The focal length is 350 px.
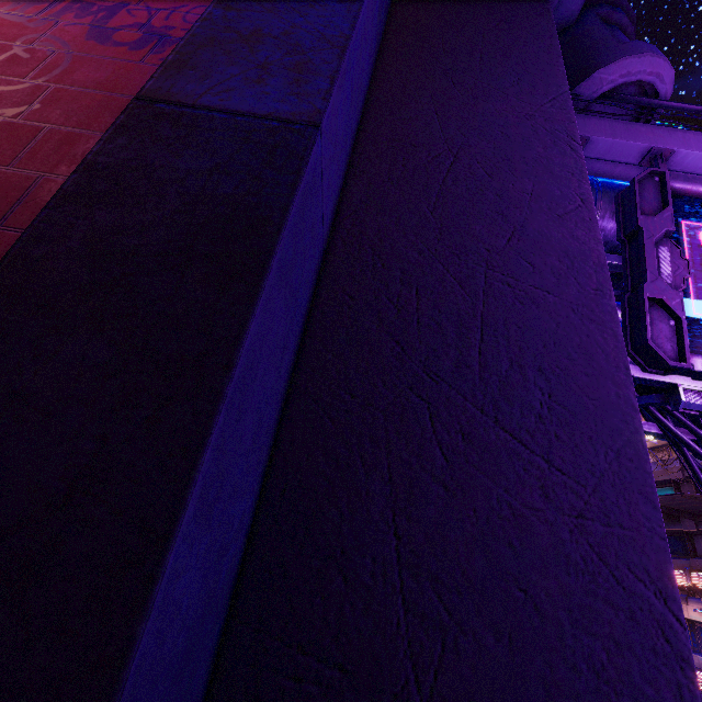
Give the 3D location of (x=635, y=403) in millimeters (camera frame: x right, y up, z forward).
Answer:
(2251, -412, 2775)

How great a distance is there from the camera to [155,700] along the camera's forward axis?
1234mm

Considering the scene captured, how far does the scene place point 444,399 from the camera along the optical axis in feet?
8.87

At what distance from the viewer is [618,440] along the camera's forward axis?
8.63 feet

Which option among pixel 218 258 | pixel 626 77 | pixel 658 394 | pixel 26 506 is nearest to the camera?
pixel 26 506

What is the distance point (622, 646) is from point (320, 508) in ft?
6.37

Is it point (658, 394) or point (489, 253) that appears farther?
point (658, 394)

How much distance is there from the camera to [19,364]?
1.42 metres

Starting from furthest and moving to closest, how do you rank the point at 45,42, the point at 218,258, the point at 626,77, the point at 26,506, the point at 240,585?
1. the point at 626,77
2. the point at 45,42
3. the point at 240,585
4. the point at 218,258
5. the point at 26,506

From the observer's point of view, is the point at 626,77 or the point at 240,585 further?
the point at 626,77

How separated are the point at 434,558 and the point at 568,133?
16.7 feet

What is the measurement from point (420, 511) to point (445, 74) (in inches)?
222

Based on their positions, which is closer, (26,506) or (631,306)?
(26,506)

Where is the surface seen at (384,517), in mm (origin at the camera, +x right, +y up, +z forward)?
(220, -1094, 2311)

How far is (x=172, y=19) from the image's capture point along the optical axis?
344 centimetres

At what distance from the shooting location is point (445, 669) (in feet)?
6.48

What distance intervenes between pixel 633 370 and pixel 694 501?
21.3 meters

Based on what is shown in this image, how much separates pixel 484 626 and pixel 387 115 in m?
5.12

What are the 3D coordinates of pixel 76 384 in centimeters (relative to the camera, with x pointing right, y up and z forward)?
(-109, -13, 140)

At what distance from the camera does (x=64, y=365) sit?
1.43 meters

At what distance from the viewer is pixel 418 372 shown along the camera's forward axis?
9.18 ft

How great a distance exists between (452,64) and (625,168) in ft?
14.1

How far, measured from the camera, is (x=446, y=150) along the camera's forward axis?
162 inches
